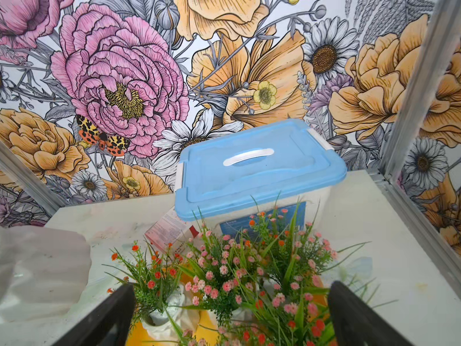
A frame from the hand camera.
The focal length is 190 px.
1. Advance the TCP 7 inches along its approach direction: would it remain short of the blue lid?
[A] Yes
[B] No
A
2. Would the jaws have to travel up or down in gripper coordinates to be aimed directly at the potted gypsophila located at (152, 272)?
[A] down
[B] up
A
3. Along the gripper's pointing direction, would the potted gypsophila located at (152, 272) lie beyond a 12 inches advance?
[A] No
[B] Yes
A
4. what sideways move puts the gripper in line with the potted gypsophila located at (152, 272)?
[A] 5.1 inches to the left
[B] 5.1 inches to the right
A
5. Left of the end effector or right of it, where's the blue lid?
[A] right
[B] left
A
